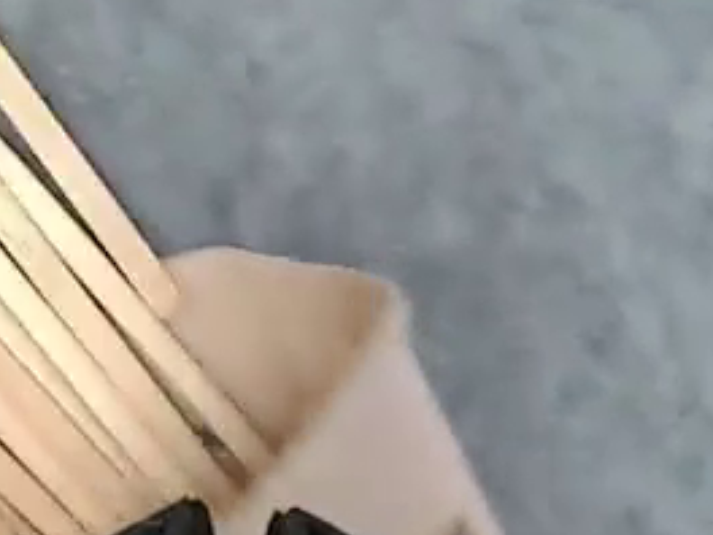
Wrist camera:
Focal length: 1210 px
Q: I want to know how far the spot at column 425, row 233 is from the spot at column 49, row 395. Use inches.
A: 3.1 inches
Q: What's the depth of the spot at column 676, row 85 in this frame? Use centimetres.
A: 26.6 centimetres
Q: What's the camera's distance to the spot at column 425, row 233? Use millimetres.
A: 235 millimetres
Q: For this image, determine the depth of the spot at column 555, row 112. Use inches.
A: 9.8 inches
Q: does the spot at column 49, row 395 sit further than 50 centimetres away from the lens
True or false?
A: False
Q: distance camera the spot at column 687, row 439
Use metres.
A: 0.275 metres
